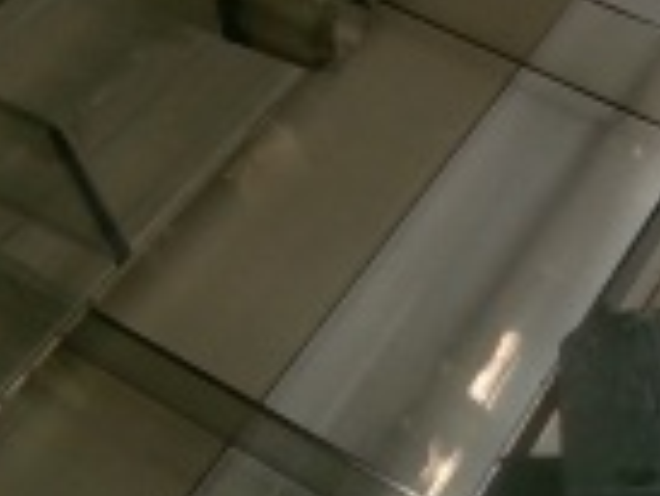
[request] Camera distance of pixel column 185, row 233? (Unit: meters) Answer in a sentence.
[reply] The range from the camera to pixel column 185, row 233 is 0.148m.
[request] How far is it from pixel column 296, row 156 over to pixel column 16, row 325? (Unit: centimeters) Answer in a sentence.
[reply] A straight line from pixel column 296, row 156 to pixel column 16, row 325 would be 6.8cm long.
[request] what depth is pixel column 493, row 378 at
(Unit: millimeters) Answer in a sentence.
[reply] The distance from the camera to pixel column 493, row 378 is 131mm.
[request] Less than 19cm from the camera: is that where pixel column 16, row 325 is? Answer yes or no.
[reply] Yes
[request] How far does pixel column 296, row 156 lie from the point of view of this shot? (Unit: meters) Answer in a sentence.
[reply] The camera is separated from pixel column 296, row 156 by 0.153m.
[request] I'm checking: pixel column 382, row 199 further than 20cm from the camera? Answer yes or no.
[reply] No
